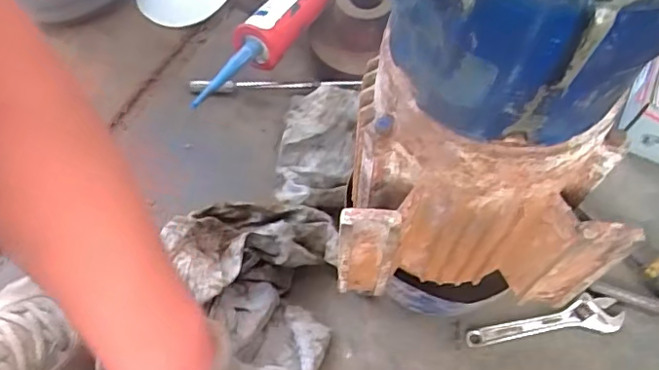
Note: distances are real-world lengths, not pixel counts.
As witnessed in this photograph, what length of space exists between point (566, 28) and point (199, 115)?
1.649 ft

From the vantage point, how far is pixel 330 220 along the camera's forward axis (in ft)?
1.833

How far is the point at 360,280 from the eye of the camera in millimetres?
448

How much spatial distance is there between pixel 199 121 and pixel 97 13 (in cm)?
17.8

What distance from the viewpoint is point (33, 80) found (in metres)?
0.284

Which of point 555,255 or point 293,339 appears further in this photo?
point 293,339

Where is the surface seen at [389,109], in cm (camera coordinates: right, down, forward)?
(3.5, -4.4, 34.0)

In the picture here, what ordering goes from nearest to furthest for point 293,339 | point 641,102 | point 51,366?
1. point 51,366
2. point 293,339
3. point 641,102

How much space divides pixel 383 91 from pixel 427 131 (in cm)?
4.2

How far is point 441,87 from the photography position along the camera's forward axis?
28.0cm

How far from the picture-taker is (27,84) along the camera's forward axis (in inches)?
11.19

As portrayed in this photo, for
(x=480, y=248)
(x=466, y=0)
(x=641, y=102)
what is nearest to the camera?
(x=466, y=0)

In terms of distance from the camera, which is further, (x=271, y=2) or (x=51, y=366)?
(x=271, y=2)

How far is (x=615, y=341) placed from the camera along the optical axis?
0.538 m

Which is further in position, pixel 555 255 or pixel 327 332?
pixel 327 332

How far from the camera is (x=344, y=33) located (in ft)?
2.062

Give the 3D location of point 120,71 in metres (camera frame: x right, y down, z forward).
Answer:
(-0.243, -0.132, 0.681)

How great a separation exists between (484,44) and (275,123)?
0.418 m

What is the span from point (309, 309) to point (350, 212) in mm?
225

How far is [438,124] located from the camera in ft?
0.990

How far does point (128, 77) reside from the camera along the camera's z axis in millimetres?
681

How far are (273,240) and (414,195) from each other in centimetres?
20.3

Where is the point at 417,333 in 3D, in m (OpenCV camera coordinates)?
(0.082, 0.138, 0.541)
